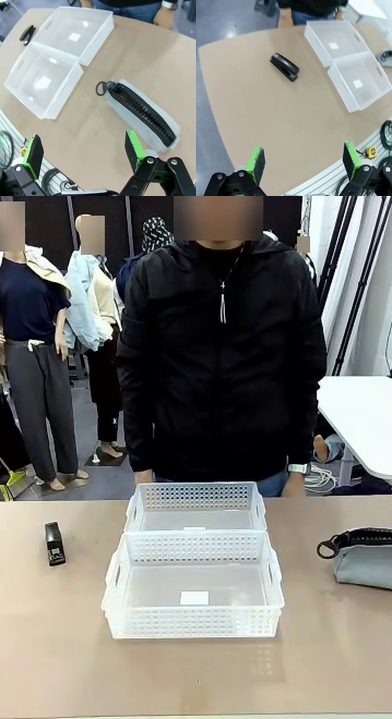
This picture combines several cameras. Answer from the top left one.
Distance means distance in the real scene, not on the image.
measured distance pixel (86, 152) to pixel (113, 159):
8.9 centimeters.
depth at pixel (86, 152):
43.6 centimeters.
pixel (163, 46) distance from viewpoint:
45.6 centimeters.
